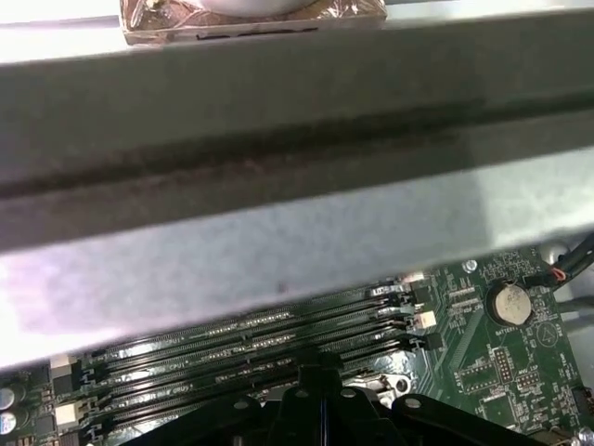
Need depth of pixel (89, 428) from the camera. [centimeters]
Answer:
14.1 centimeters
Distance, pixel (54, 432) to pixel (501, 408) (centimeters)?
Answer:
20.4 centimeters
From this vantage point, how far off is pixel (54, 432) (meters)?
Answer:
0.150 meters
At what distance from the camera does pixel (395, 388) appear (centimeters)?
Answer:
17.2 centimeters
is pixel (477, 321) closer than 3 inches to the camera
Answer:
nope
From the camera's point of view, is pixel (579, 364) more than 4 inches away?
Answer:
yep
